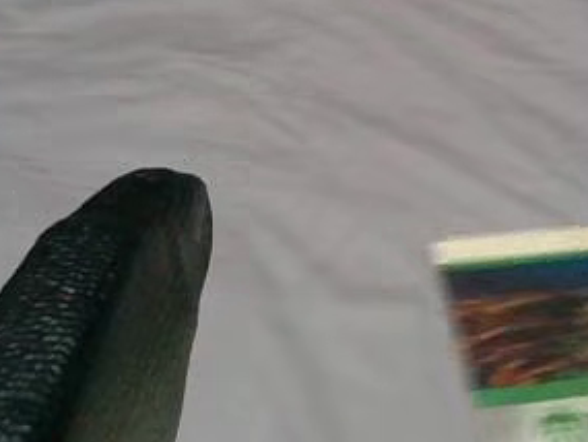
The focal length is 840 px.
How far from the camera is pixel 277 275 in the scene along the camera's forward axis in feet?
1.497

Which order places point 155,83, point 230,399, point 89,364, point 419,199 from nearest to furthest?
1. point 89,364
2. point 230,399
3. point 419,199
4. point 155,83

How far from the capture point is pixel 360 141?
53.0 cm

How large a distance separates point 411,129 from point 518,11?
0.168 metres

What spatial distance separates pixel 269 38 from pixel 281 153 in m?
0.133

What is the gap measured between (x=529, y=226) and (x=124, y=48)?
330 mm

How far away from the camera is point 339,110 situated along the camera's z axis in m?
0.553

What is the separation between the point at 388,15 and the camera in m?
0.630

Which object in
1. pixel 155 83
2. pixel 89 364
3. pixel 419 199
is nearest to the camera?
pixel 89 364

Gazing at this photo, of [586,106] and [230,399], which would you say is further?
[586,106]

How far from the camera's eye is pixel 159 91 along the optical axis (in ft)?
1.907

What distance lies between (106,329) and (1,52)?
0.615 meters

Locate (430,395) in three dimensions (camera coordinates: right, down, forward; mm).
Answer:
(65, 82, 398)

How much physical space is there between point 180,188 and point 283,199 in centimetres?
40.3

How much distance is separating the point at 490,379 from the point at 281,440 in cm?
10.2

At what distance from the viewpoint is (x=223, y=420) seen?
15.68 inches

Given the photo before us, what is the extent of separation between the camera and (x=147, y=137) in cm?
54.8

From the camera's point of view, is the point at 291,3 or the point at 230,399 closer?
the point at 230,399

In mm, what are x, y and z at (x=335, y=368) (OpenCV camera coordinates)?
(21, 71, 412)

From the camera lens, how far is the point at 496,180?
49.8 cm

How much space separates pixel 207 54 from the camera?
610 mm

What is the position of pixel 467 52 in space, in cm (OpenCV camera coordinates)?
(12.7, -12.3, 59.2)
